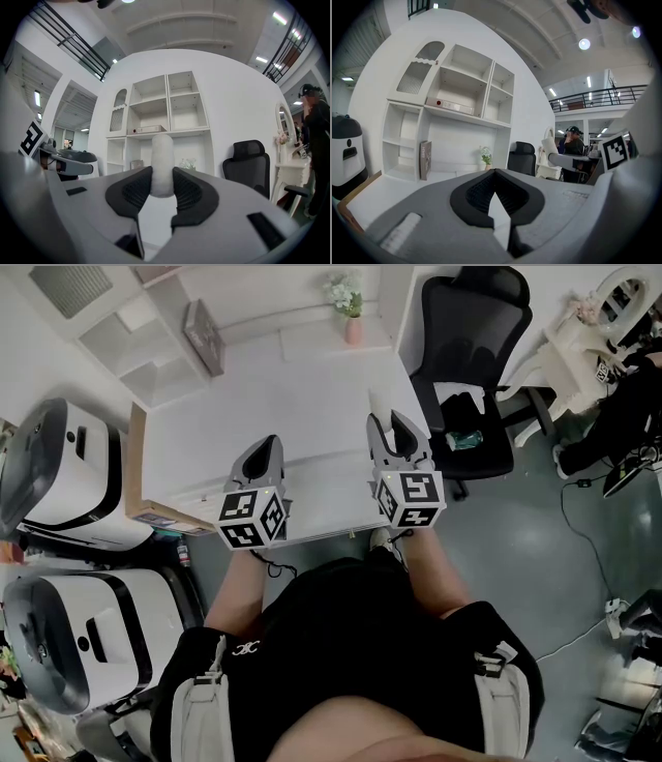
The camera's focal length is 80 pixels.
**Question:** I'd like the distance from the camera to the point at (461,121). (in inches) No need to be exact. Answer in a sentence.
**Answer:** From the viewpoint of this photo, the point at (461,121) is 29 inches away.

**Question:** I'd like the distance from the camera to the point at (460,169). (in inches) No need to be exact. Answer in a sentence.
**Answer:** From the viewpoint of this photo, the point at (460,169) is 27 inches away.

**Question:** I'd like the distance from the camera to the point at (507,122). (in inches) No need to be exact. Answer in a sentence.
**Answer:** From the viewpoint of this photo, the point at (507,122) is 30 inches away.

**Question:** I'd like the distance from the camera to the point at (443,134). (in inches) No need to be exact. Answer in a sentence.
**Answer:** From the viewpoint of this photo, the point at (443,134) is 25 inches away.

